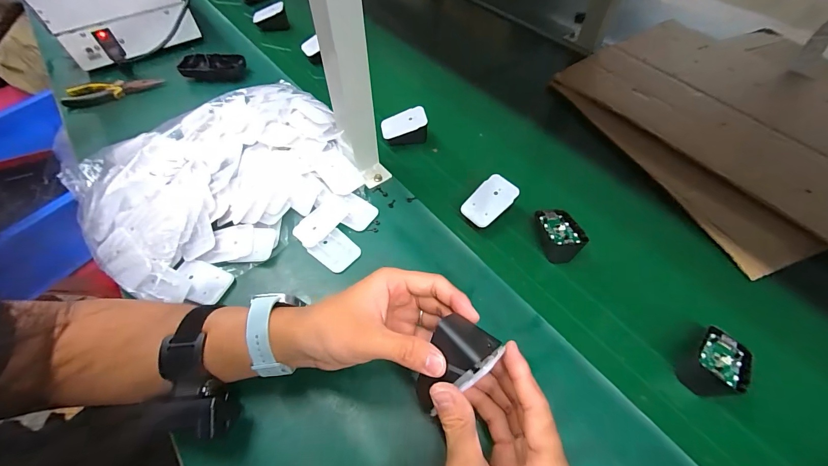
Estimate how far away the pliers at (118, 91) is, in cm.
62.4
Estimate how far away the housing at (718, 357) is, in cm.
34.3
